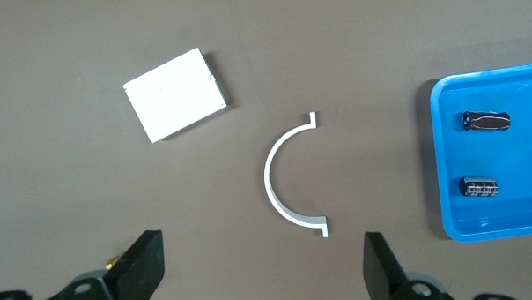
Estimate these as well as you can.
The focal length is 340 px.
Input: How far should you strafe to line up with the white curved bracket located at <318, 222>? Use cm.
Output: Close to 6.3 cm right.
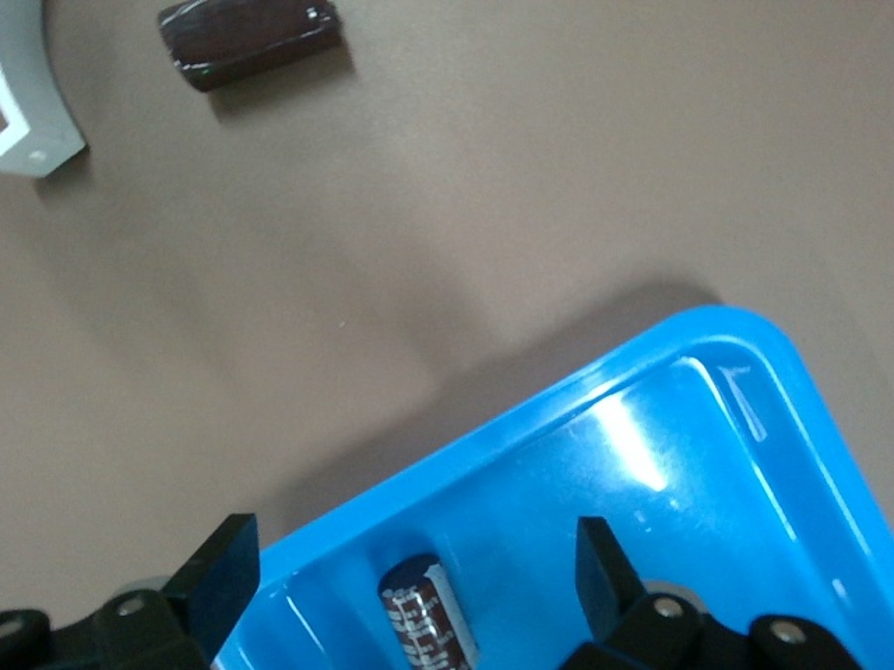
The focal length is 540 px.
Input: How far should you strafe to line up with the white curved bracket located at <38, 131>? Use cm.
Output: Close to 14.8 cm left.
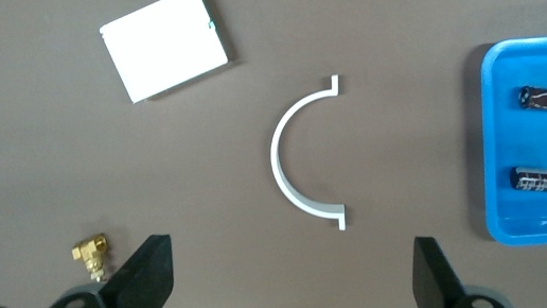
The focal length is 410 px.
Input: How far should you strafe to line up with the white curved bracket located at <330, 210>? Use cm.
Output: Close to 2.5 cm right.
